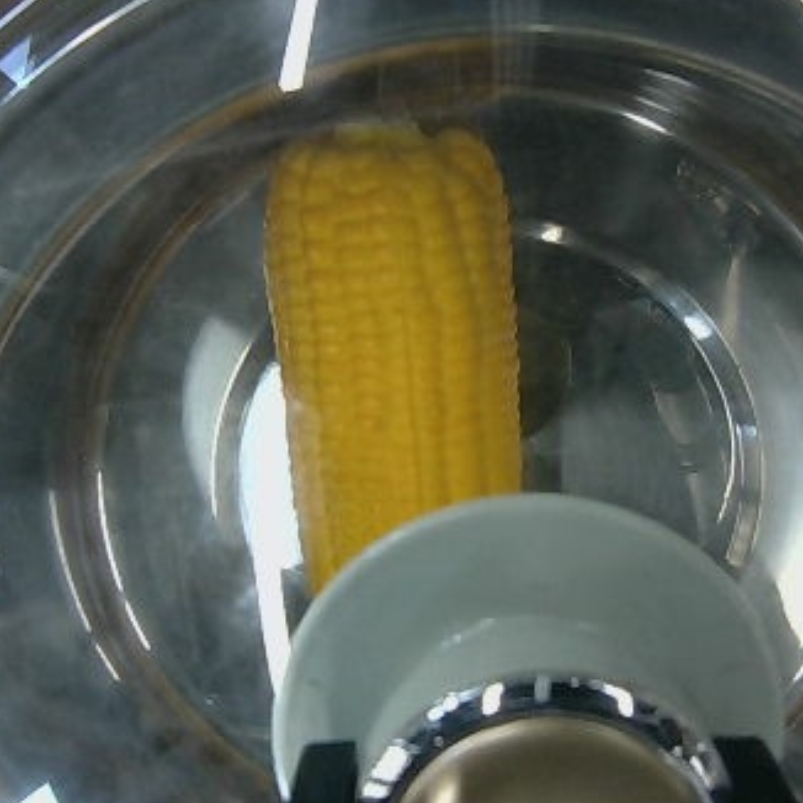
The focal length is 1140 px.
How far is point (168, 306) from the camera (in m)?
0.248
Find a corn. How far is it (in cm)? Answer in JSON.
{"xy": [387, 235], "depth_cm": 21.4}
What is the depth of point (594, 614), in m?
0.153
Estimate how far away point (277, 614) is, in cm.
28.6
